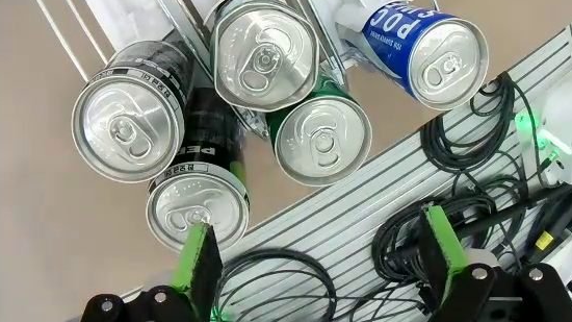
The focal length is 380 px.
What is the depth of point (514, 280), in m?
0.095
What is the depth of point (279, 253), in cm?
56.1
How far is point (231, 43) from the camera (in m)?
0.160
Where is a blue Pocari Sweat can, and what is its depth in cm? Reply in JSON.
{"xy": [434, 52], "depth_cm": 18.9}
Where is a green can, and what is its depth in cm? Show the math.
Pixel: (322, 133)
Opposite edges: (280, 165), (358, 105)
Size in the image = sqrt((358 - 280)^2 + (165 - 105)^2) = 98 px
True size ≈ 4.9 cm
Distance from the camera = focal length * true size / size in the image = 380 * 4.9 / 98 = 19.0 cm
